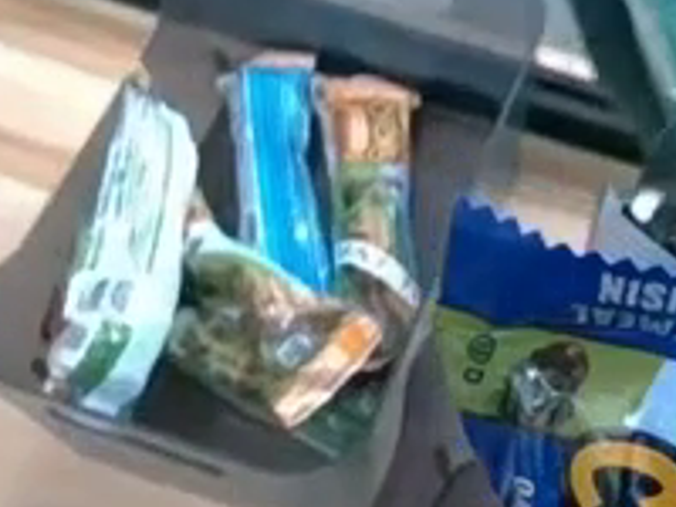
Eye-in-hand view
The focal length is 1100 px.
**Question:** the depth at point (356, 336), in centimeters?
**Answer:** 34.5 cm.

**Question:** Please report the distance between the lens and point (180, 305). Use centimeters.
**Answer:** 38.4 cm.

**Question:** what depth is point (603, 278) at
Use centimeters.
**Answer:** 9.1 cm.

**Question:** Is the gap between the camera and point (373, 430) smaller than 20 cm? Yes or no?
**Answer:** No.

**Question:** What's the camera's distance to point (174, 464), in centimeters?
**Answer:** 36.7 cm.

